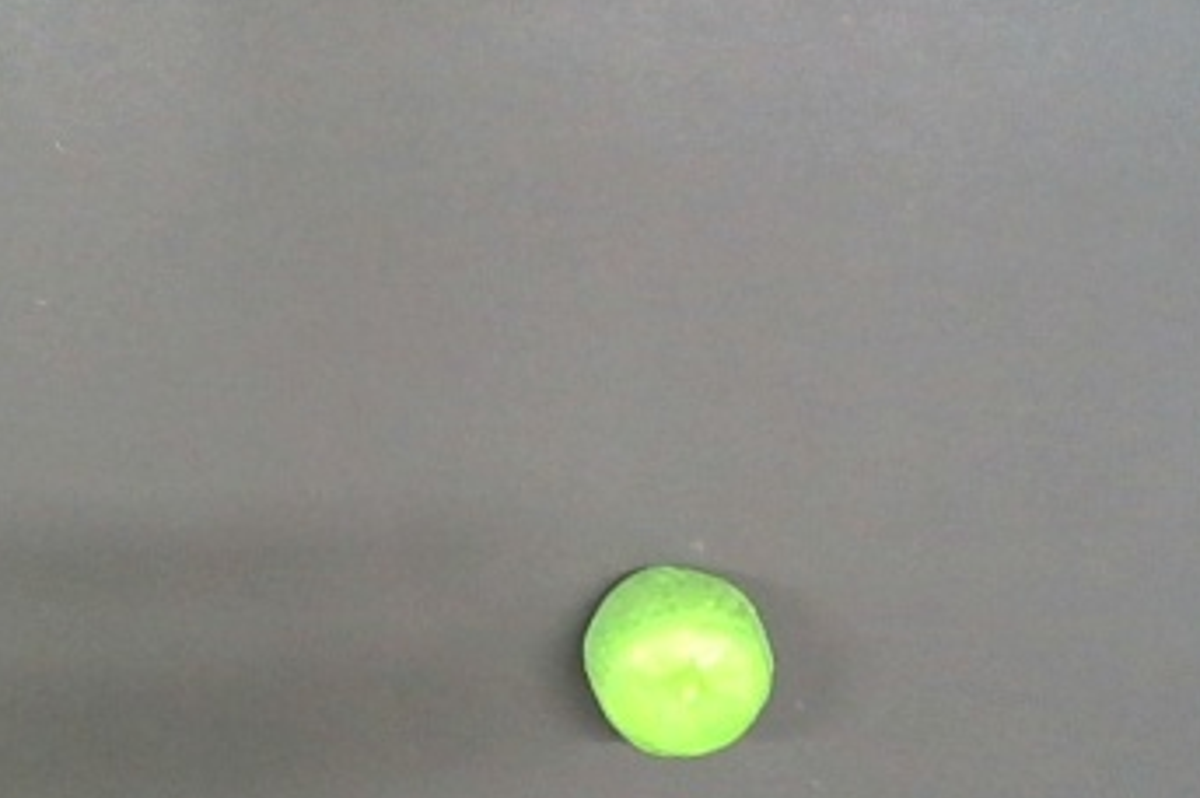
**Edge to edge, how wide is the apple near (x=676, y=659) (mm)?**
72 mm

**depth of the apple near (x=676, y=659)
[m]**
0.523 m

